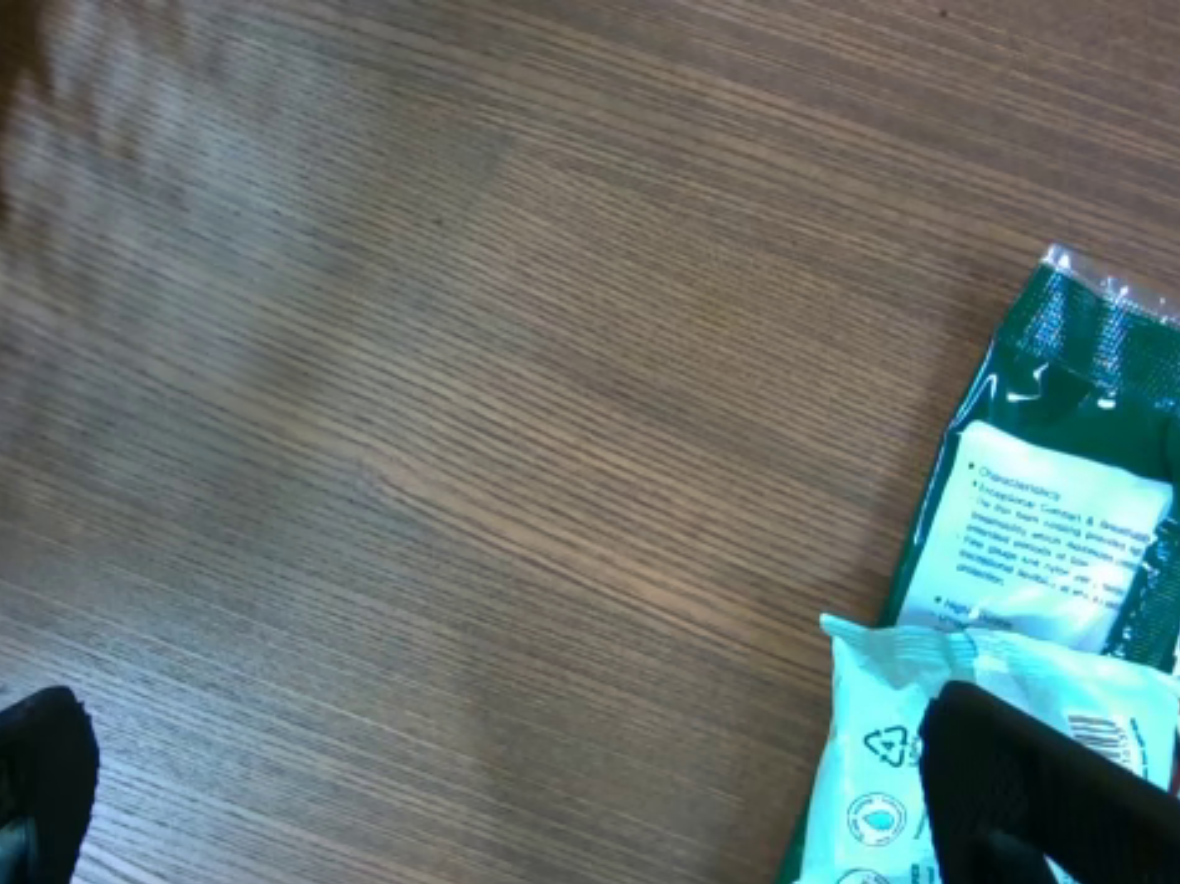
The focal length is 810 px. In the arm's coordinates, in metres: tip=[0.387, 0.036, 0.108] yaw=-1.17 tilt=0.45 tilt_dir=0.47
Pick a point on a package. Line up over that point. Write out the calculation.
Package: at (1104, 699)
Where the gripper would land: (526, 573)
Offset right in the image ~ 0.136 m
Offset up in the image ~ -0.024 m
Image right, in the arm's axes = (cos(yaw), sin(yaw)) = (cos(-1.17), sin(-1.17)) = (0.390, -0.921)
Image up, in the arm's axes = (-sin(yaw), cos(yaw)) = (0.921, 0.390)
Move = offset right * image right + offset up * image up = 0.136 * (0.390, -0.921) + (-0.024) * (0.921, 0.390) = (0.031, -0.135) m
New position = tip + move = (0.387, 0.036) + (0.031, -0.135) = (0.418, -0.099) m
Length of the move = sqrt(0.031**2 + (-0.135)**2) = 0.139 m
Lined up before the move (within 0.02 m)? 0.139 >= 0.02, so no
